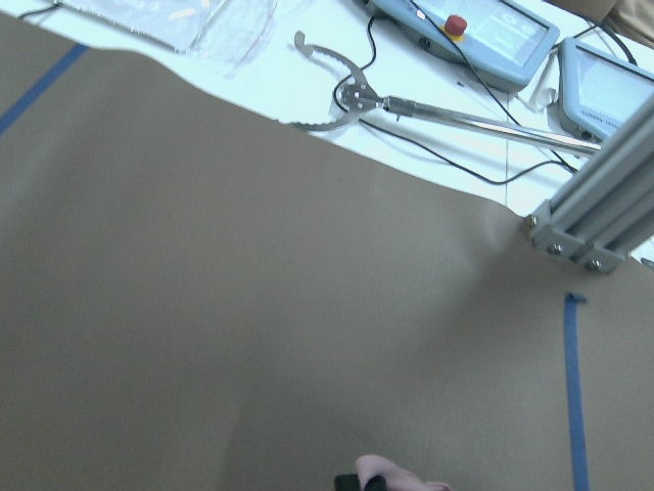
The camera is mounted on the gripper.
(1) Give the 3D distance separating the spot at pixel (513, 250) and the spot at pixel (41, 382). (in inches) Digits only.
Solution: 12.4
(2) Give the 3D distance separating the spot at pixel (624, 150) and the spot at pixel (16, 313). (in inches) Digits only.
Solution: 14.0
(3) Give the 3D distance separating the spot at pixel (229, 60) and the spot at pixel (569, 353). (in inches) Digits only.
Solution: 18.4
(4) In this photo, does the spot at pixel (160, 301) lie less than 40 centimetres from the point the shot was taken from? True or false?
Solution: True
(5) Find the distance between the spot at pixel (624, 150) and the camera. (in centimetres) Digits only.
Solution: 28.9
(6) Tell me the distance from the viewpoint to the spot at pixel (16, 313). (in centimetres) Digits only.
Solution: 24.2
